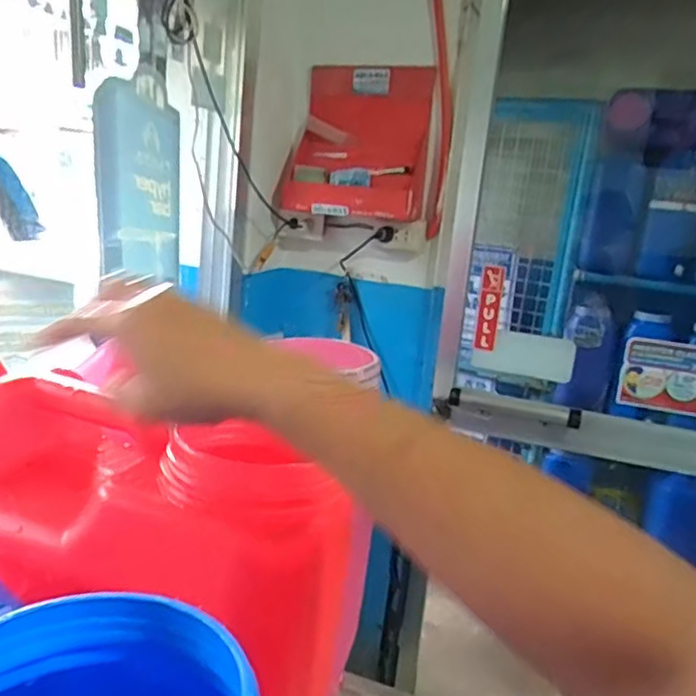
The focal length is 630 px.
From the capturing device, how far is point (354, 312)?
5.172 feet

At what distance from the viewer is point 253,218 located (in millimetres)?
1448

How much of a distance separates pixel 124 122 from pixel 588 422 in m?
1.074

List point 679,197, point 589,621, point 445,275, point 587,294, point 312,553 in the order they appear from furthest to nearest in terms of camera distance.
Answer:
point 587,294
point 679,197
point 445,275
point 312,553
point 589,621

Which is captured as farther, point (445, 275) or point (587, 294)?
point (587, 294)

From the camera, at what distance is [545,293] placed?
2.130m

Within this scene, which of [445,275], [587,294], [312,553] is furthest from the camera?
[587,294]

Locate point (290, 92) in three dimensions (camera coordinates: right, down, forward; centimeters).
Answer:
(-13.5, -59.7, 148.5)

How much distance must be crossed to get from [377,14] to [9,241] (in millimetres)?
1639

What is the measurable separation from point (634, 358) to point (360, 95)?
0.851 m

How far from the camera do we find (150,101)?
1.068 meters

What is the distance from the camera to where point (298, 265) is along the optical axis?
5.252 feet

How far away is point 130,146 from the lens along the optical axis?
105.1 centimetres

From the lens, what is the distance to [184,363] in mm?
319

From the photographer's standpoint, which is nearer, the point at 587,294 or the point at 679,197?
the point at 679,197

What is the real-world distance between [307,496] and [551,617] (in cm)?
16.3

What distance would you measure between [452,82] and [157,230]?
28.63 inches

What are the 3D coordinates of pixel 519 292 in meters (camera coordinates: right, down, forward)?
(0.590, -0.190, 2.179)

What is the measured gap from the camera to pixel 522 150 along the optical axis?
210.4cm

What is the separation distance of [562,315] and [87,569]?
6.503 ft

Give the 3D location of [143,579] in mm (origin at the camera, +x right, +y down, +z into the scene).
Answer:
(-122, 138, 379)

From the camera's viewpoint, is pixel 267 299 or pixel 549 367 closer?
pixel 549 367

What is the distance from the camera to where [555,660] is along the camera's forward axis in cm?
26.9
